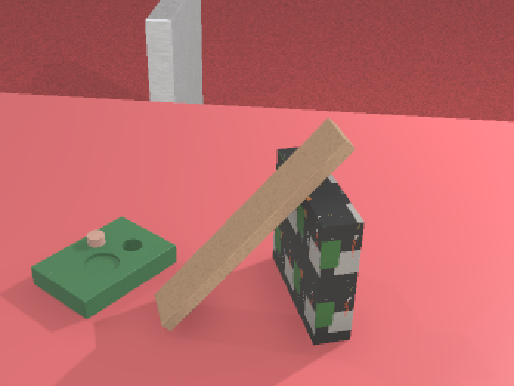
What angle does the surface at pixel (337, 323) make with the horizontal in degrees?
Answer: 90
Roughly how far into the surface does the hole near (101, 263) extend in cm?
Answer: 0.4
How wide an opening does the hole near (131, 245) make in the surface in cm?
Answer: 2.2
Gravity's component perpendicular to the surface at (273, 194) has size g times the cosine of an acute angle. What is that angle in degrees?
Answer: 46
